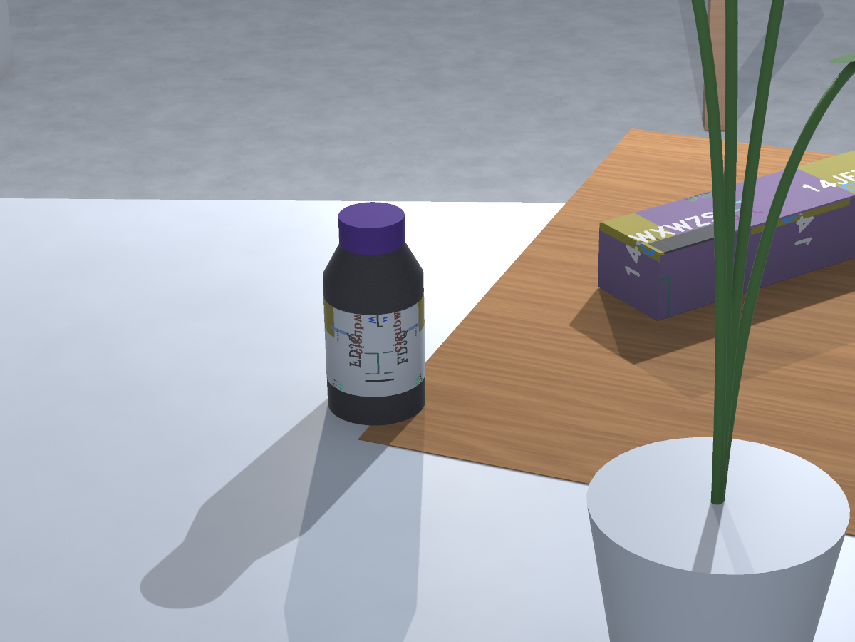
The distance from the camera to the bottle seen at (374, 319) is 88 centimetres.
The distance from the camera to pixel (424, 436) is 89 centimetres.
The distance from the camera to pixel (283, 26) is 386 centimetres.
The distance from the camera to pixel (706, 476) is 70 centimetres.
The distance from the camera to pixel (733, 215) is 64 centimetres.
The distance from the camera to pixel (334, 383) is 90 centimetres.
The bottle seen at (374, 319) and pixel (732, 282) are 26 centimetres apart.
